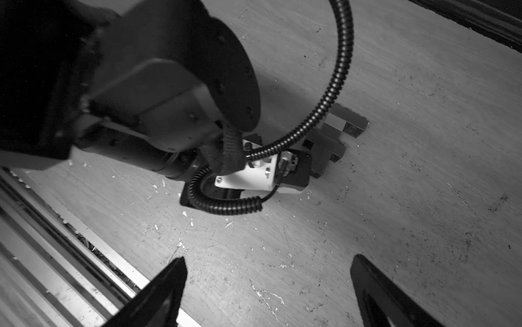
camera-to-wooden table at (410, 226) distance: 28.6 centimetres
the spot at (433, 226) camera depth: 28.6 centimetres
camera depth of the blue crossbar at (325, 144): 28.4 centimetres
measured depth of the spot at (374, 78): 35.1 centimetres
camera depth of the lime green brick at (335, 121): 29.4 centimetres
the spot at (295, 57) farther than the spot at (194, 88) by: 28.6 centimetres
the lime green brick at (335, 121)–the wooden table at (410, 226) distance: 19.2 centimetres
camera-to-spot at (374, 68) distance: 35.7 centimetres
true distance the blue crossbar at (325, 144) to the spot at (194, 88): 24.2 centimetres
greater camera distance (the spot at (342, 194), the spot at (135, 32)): The spot at (342, 194)
